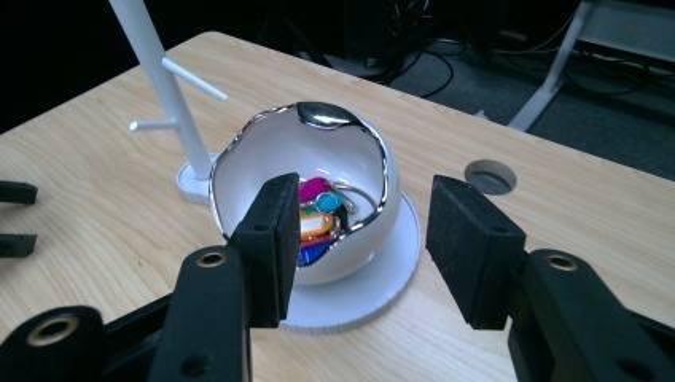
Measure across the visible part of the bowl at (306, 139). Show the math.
Physical size ≈ 13.5 cm
Edges: (234, 140), (385, 238)
Size in the image = √((385 − 234)² + (238 − 140)²) = 180 px
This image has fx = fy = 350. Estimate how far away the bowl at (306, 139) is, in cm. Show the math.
Depth = focal length × physical size ÷ size in the image = 350 × 13.5 ÷ 180 = 26.2 cm
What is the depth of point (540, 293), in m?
0.062
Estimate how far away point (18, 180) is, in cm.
39.4
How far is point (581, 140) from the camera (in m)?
1.312
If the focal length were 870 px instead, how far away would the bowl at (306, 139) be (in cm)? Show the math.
Depth = focal length × physical size ÷ size in the image = 870 × 13.5 ÷ 180 = 65.2 cm
